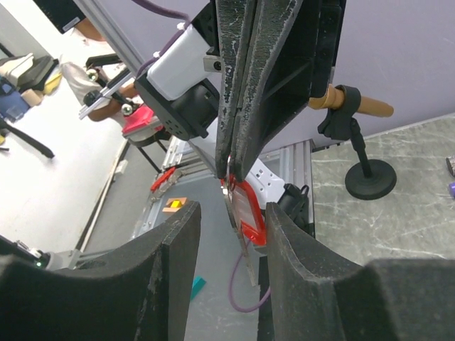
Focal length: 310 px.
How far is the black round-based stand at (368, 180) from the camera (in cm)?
65.6
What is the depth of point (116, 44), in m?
0.703
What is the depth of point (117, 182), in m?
2.928
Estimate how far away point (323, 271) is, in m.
0.069
